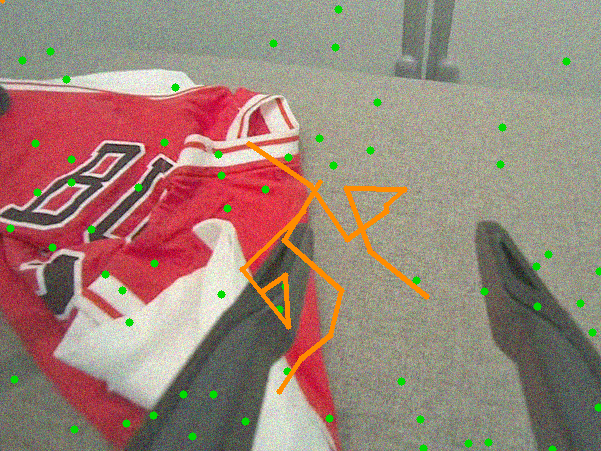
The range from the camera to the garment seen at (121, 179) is 231 millimeters.
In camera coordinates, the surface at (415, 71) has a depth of 663 millimeters.
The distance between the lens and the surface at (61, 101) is 265 millimeters.
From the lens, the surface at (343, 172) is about 280 millimeters away.
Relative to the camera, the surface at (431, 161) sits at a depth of 280 millimeters.
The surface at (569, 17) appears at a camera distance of 513 millimeters.
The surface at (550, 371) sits 63 millimeters from the camera.
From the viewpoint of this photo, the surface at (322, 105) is 344 millimeters away.
